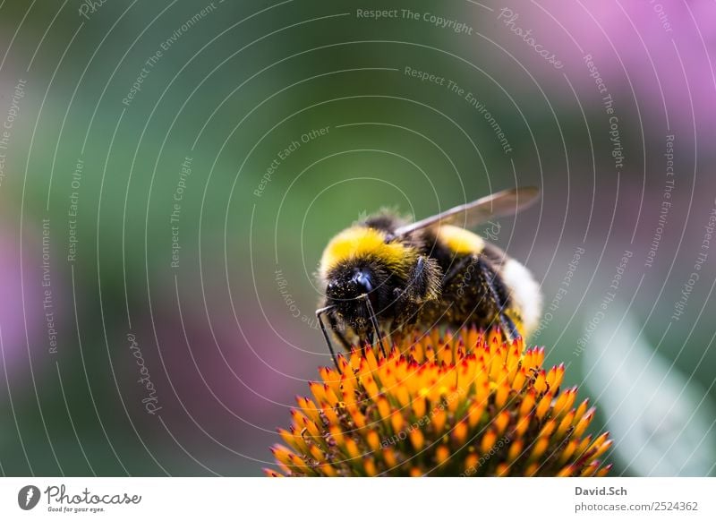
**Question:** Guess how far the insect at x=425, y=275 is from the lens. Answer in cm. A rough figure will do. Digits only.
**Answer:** 9

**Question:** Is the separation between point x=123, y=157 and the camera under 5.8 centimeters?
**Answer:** Nope.

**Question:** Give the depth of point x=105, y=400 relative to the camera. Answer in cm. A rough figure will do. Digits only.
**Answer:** 12

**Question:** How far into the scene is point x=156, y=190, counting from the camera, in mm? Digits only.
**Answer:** 124

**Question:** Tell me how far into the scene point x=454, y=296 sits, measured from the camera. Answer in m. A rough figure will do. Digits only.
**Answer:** 0.09

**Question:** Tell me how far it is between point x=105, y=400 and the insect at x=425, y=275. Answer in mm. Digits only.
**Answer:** 45

